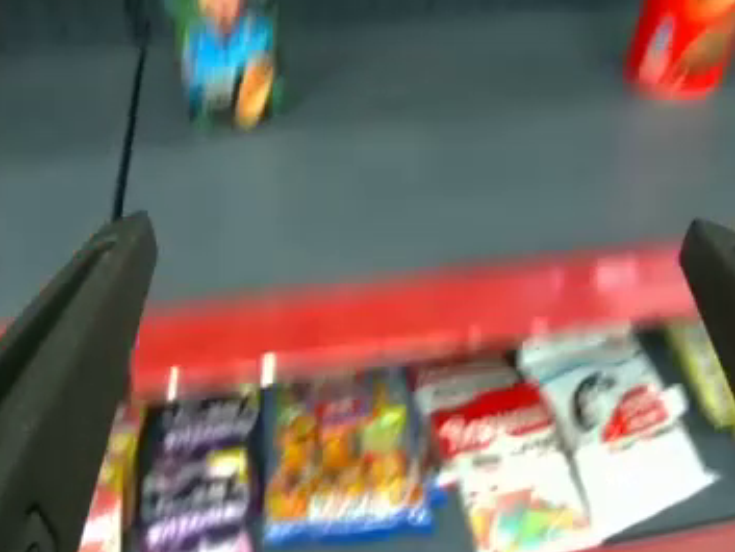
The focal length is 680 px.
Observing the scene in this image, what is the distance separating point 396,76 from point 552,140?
0.425 feet

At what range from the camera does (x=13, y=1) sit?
51.0 centimetres

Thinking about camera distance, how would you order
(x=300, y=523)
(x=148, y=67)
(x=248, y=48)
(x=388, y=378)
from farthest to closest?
(x=388, y=378) → (x=300, y=523) → (x=148, y=67) → (x=248, y=48)

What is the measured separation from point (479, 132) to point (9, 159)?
0.298m

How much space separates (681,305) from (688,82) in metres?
0.181

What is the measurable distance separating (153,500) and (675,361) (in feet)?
1.993

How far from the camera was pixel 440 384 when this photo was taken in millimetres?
764

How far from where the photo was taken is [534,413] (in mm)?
706

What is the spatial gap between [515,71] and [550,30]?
7.9cm

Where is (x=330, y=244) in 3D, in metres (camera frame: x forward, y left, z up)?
(0.358, 0.019, 0.016)

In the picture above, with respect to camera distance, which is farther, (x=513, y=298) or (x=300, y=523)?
(x=300, y=523)

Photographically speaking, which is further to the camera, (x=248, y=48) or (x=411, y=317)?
(x=248, y=48)

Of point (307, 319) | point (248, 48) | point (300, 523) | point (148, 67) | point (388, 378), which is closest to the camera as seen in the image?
point (307, 319)

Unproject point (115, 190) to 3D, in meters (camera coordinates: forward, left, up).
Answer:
(0.399, 0.147, 0.050)

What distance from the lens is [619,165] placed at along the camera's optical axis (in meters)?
0.405

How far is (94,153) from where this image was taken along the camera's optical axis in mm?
428

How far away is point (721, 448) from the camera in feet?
2.385

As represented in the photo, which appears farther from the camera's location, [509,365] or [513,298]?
[509,365]

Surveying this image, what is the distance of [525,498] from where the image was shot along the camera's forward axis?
0.668 m

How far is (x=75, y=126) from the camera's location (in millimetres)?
452

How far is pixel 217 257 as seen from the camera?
0.353 m

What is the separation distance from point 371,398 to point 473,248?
41.2 centimetres

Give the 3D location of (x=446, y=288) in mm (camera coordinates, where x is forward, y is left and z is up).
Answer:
(343, -40, -7)
